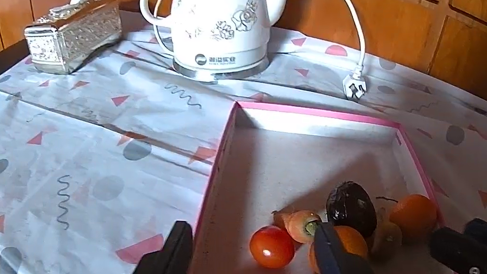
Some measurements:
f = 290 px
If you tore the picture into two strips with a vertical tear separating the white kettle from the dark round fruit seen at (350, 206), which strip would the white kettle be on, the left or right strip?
Left
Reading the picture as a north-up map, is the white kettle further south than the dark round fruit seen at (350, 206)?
No
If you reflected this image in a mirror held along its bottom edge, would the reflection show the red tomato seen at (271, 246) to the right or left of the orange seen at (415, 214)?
Left
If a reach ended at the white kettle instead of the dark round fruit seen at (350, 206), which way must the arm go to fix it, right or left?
Right
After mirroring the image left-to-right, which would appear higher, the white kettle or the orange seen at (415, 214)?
The white kettle
